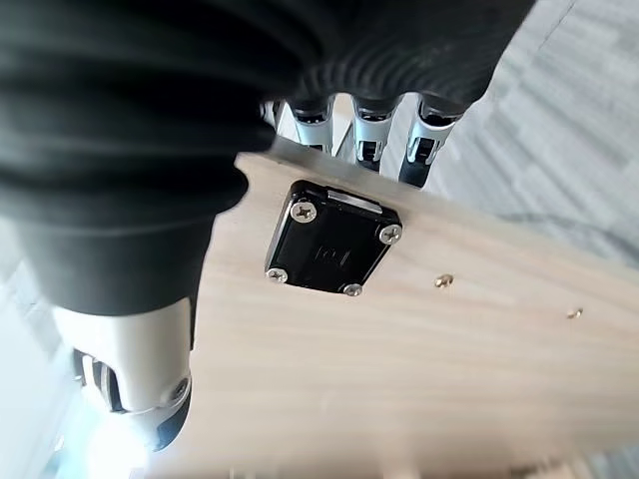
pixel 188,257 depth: 6.8 centimetres
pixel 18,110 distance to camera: 4.4 centimetres
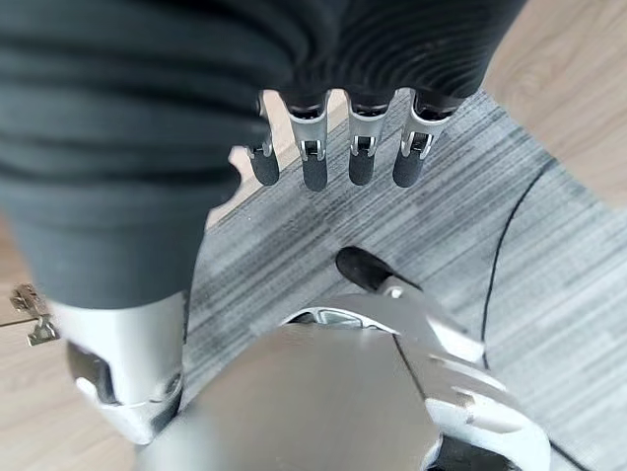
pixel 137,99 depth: 4.6 centimetres
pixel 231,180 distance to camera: 6.8 centimetres
